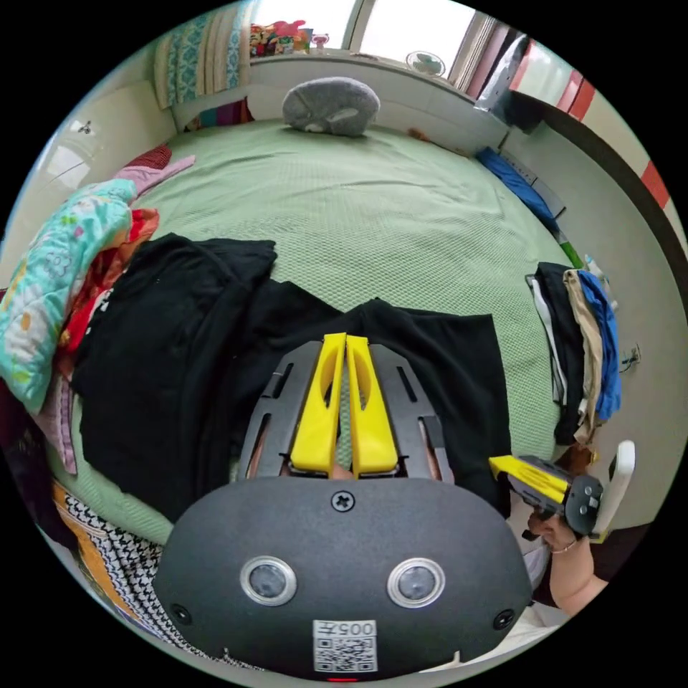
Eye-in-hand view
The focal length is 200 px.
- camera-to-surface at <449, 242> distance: 38.7 centimeters
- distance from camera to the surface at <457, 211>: 45.2 centimeters
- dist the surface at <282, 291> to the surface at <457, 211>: 55.6 centimeters
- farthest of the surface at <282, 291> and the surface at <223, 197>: The surface at <223, 197>
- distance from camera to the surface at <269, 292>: 25.0 centimeters
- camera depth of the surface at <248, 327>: 22.9 centimeters
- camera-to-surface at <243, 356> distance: 22.6 centimeters
